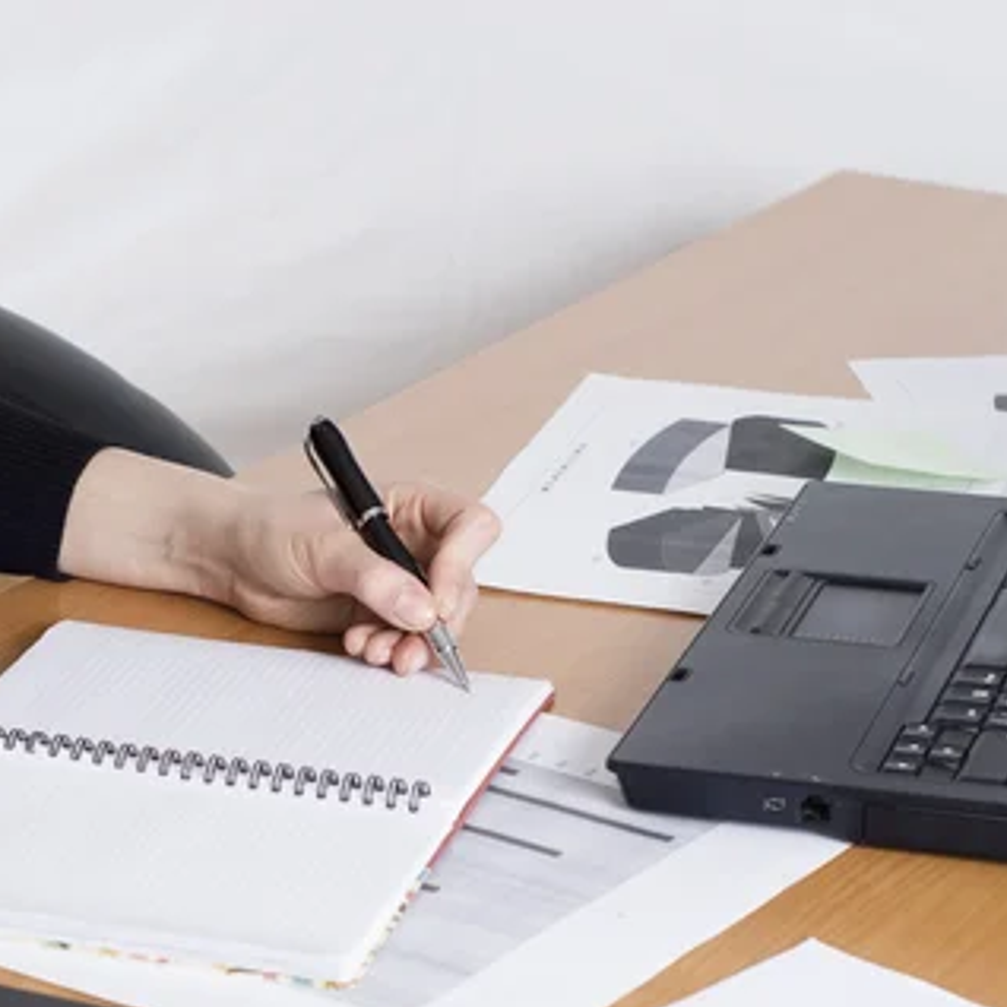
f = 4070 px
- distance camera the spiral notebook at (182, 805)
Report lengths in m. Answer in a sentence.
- From the viewpoint of this photo, the spiral notebook at (182, 805) is 1.2 m away.
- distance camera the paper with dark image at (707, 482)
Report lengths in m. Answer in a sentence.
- From the viewpoint of this photo, the paper with dark image at (707, 482) is 1.5 m away.
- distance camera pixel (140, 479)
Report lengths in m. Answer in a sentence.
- From the viewpoint of this photo, pixel (140, 479) is 1.5 m away.
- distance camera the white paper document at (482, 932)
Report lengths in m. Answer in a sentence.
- From the viewpoint of this photo, the white paper document at (482, 932) is 1.2 m away.
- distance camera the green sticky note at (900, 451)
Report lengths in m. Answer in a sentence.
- From the viewpoint of this photo, the green sticky note at (900, 451) is 1.5 m away.
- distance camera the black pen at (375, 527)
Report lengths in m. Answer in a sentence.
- From the viewpoint of this photo, the black pen at (375, 527) is 1.4 m away.
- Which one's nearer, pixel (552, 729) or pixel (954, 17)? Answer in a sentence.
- Comparing pixel (552, 729) with pixel (954, 17), the nearer to the camera is pixel (552, 729).
